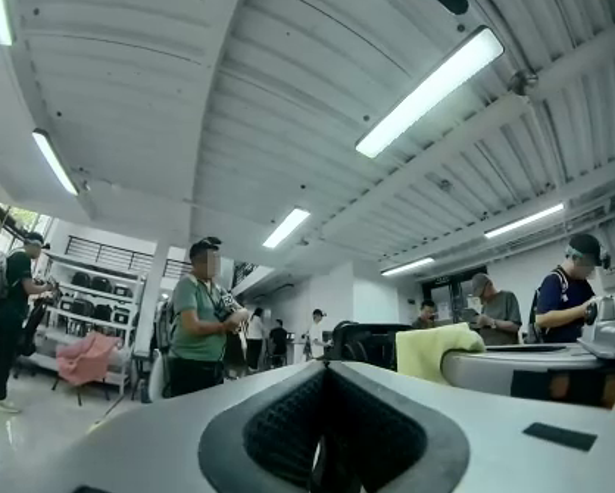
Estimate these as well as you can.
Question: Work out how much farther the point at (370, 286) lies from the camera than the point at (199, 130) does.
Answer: 3.07 m

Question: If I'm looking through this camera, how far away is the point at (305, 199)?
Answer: 3.17 m

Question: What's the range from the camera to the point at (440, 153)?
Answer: 1.98 m

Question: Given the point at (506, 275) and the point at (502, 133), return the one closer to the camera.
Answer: The point at (502, 133)

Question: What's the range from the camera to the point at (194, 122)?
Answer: 1.77 m

